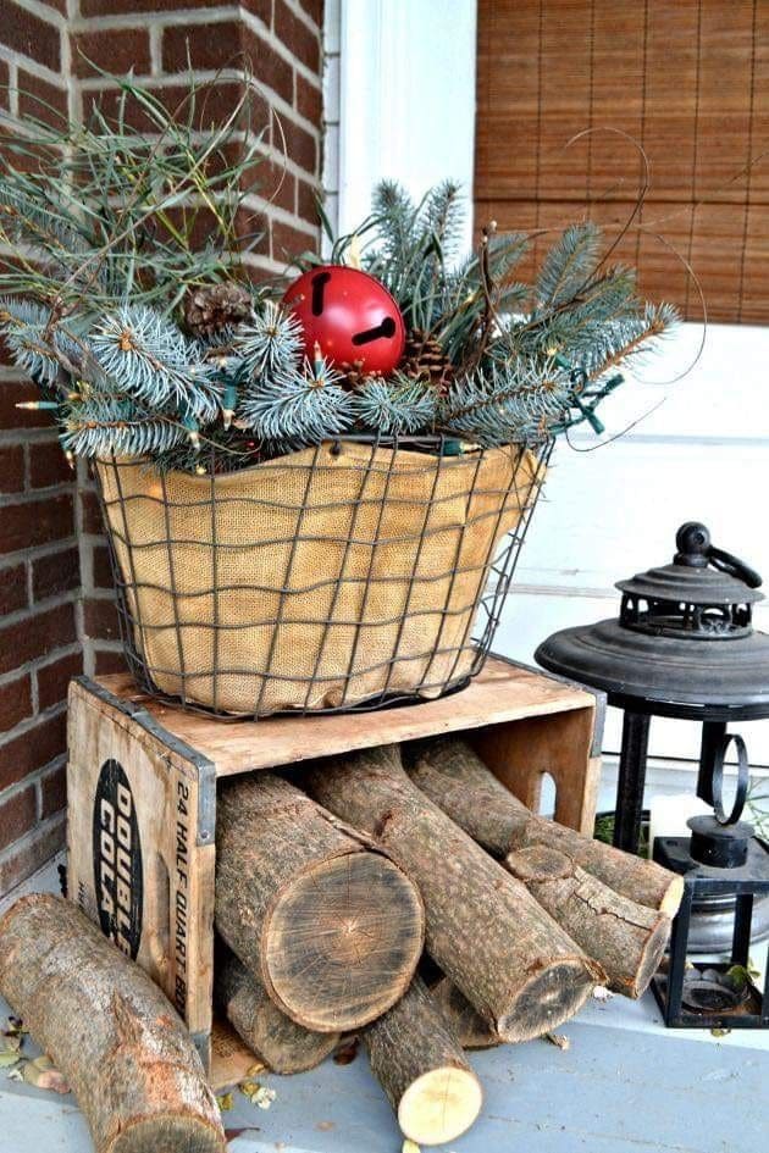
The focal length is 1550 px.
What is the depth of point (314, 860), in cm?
127.8
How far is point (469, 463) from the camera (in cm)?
137.2
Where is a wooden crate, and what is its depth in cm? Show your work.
Location: (192, 753)
Edge pixels: (71, 852), (602, 702)
Apparent span = √((602 − 71)² + (852 − 702)²) = 552 px
Physical span ≈ 49.7 cm
Distance from the camera = focal length × physical span ÷ apparent span = 1550 × 49.7 ÷ 552 = 139.6 cm
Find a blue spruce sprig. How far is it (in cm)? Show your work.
Location: (155, 362)
Edge pixels: (100, 321), (219, 409)
Apparent span = √((219 − 100)² + (409 − 321)²) = 148 px
Physical span ≈ 11.7 cm
Distance from the camera = focal length × physical span ÷ apparent span = 1550 × 11.7 ÷ 148 = 122.5 cm
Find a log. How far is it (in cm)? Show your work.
Location: (463, 899)
Edge pixels: (343, 760), (565, 1019)
Apparent span = √((565 − 343)² + (1019 − 760)²) = 341 px
Physical span ≈ 29.1 cm
Distance from the camera = focal length × physical span ÷ apparent span = 1550 × 29.1 ÷ 341 = 132.3 cm
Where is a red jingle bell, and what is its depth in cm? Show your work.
Location: (348, 317)
Edge pixels: (297, 280), (399, 358)
Apparent span = √((399 − 297)² + (358 − 280)²) = 128 px
Physical span ≈ 11.2 cm
Distance from the camera = focal length × physical span ÷ apparent span = 1550 × 11.2 ÷ 128 = 135.6 cm
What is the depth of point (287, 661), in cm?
138.0
